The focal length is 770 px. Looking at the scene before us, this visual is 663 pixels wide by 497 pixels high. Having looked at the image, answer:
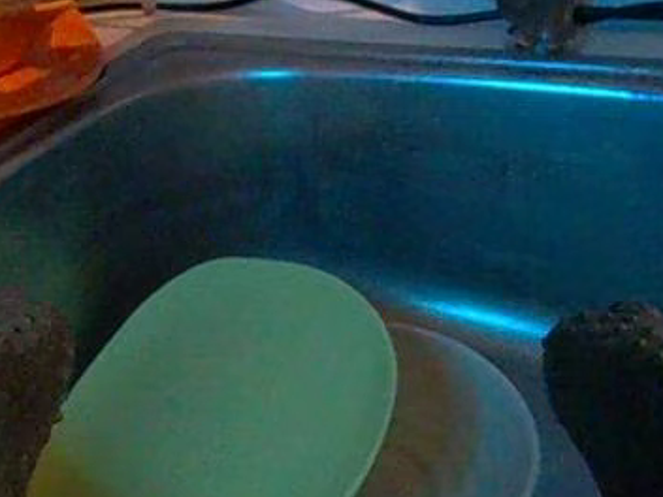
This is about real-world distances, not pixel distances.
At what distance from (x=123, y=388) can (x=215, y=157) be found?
16.0cm

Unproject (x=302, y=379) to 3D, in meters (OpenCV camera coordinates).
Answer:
(-0.014, 0.061, 0.353)

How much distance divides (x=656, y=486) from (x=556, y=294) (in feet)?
1.31

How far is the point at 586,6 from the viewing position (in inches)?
18.46

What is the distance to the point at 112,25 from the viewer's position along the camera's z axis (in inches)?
21.51

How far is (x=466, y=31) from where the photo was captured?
1.599 feet

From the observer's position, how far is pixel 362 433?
12.19 inches

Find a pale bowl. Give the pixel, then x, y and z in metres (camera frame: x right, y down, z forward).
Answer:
[441, 450], at (0.054, 0.101, 0.381)

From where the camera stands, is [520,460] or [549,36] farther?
[549,36]

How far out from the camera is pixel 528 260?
46.9cm

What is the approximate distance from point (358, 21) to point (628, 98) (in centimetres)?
19.0

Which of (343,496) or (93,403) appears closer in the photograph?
(343,496)

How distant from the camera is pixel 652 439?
0.08 m

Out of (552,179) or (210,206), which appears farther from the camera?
(210,206)

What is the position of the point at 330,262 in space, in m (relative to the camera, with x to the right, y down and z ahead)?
(-0.002, 0.010, 0.512)

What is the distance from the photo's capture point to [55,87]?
0.43 metres

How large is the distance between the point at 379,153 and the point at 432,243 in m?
0.07

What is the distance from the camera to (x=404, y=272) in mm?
503
